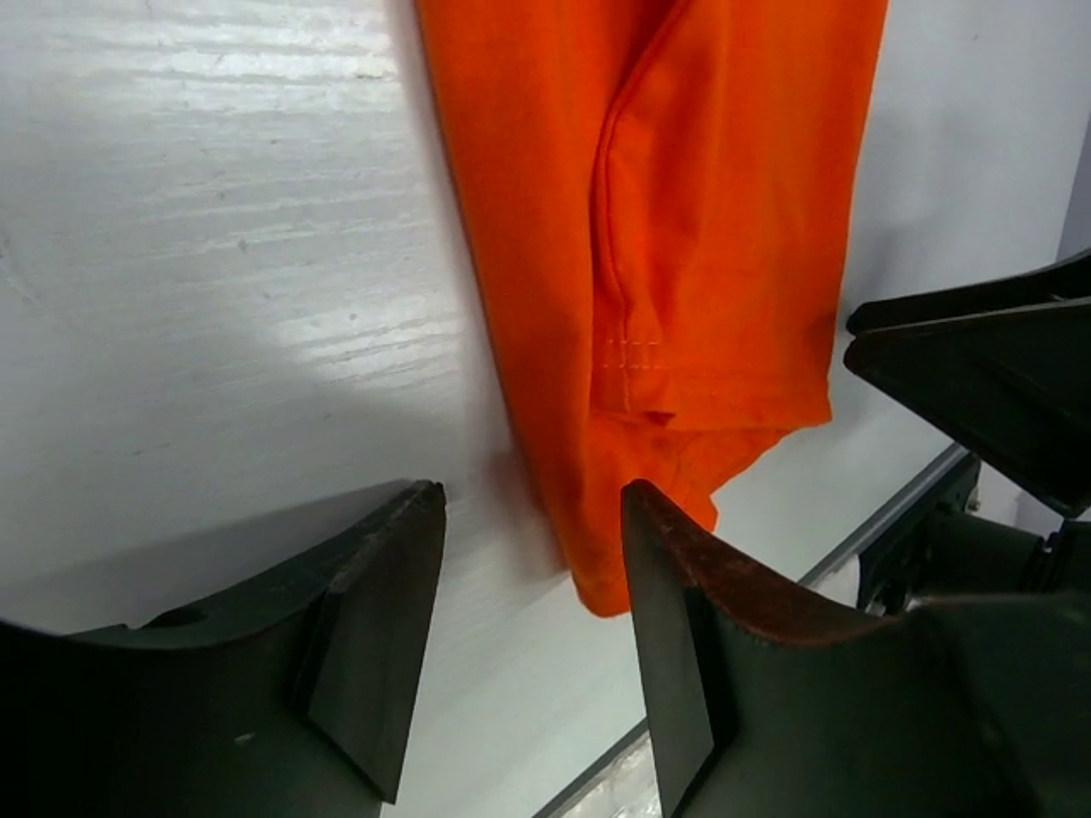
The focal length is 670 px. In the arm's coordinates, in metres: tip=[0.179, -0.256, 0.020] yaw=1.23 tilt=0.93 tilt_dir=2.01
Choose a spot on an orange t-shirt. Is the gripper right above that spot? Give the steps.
Orange t-shirt: pixel (653, 152)
Where the gripper would land: (484, 474)
Gap right in the image ~ 0.047 m
Gap up in the image ~ 0.074 m
Image right, in the arm's axes = (cos(yaw), sin(yaw)) = (cos(1.23), sin(1.23)) = (0.334, 0.942)
Image up, in the arm's axes = (-sin(yaw), cos(yaw)) = (-0.942, 0.334)
Move = gap right * image right + gap up * image up = 0.047 * (0.334, 0.942) + 0.074 * (-0.942, 0.334) = (-0.054, 0.069) m
Target = tip + move = (0.179, -0.256) + (-0.054, 0.069) = (0.125, -0.187) m
Length of the move = sqrt((-0.054)**2 + 0.069**2) = 0.088 m
Lined up (within 0.02 m)? 0.088 >= 0.02, so no
